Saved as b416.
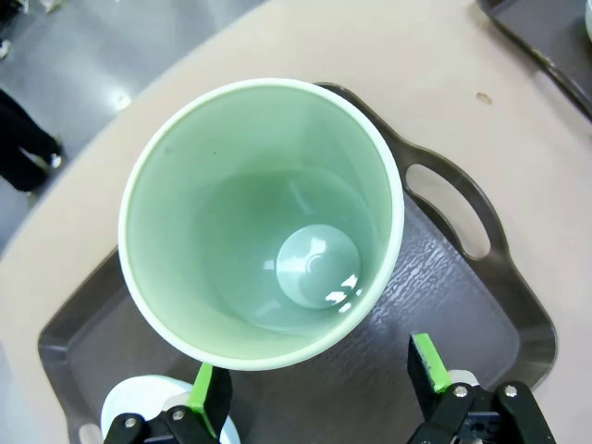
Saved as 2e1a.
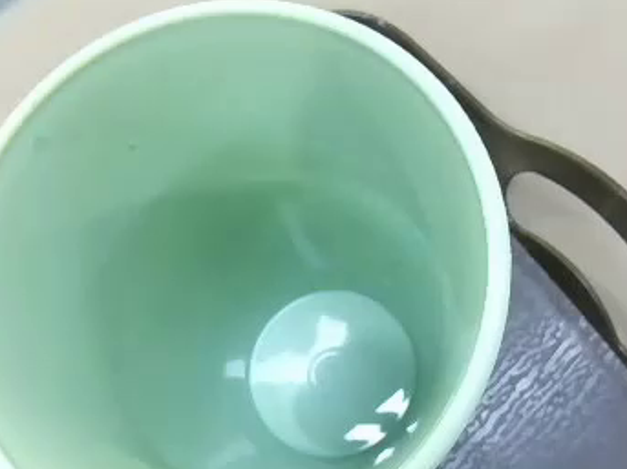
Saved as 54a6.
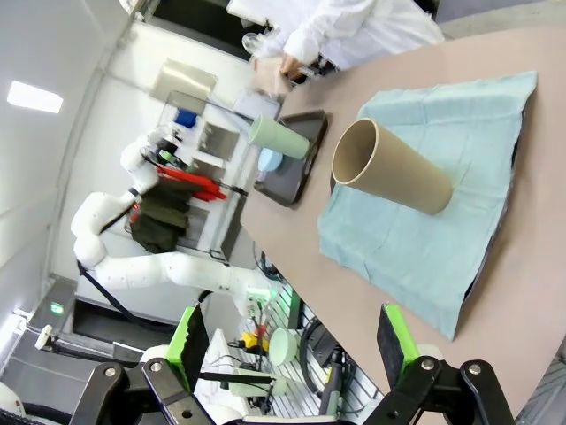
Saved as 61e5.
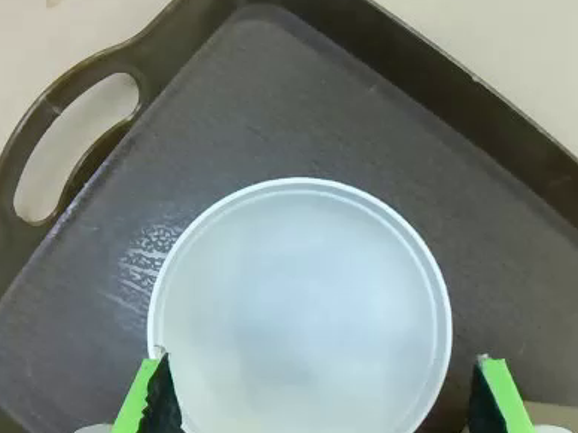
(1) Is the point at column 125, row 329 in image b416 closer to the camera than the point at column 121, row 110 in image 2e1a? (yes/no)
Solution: No.
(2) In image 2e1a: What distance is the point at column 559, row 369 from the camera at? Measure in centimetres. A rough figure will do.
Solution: 23
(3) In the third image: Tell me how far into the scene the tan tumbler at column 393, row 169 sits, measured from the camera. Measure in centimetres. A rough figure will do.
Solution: 35
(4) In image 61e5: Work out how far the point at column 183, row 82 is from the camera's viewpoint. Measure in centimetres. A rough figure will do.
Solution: 26
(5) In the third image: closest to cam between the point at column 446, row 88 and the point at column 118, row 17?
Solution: point at column 446, row 88
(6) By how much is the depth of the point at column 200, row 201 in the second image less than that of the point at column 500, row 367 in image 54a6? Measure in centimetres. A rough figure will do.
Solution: 13
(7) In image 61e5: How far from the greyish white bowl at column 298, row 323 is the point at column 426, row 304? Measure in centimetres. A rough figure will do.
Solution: 5
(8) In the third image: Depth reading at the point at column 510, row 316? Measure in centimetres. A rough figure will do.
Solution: 29
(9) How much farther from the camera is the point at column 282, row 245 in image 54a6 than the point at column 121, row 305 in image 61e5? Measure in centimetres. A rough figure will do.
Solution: 64
